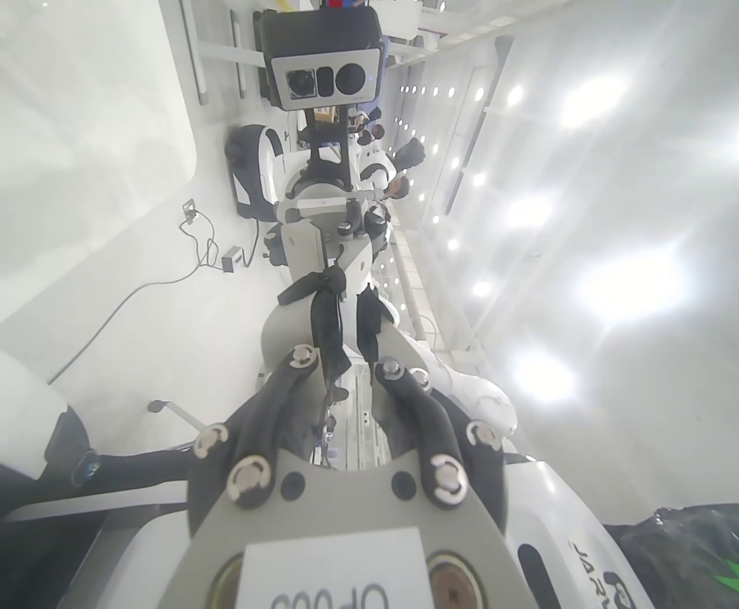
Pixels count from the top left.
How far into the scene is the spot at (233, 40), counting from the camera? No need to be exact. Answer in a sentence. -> The photo places the spot at (233, 40) at a depth of 1.8m.
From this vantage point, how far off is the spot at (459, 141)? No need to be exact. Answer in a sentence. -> Along the camera's viewing axis, the spot at (459, 141) is 5.6m out.
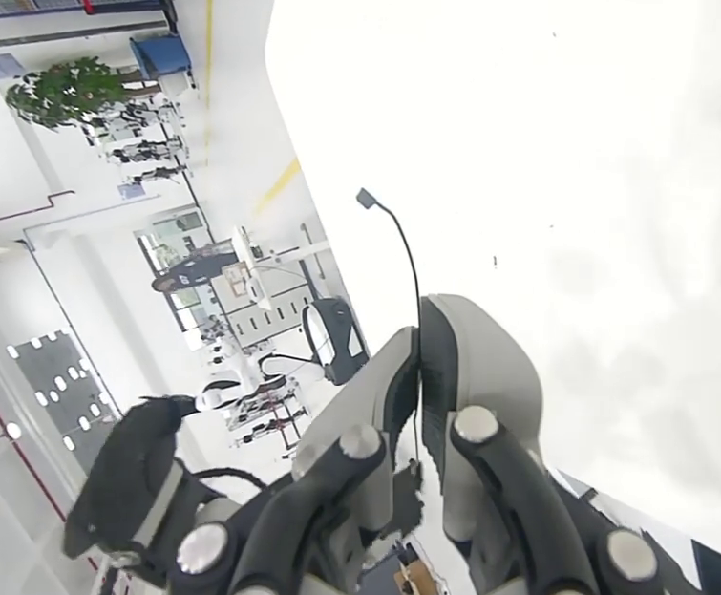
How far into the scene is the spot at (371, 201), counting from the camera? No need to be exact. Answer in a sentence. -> The photo places the spot at (371, 201) at a depth of 0.5m.
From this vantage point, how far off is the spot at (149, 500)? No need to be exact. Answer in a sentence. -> Along the camera's viewing axis, the spot at (149, 500) is 0.2m out.
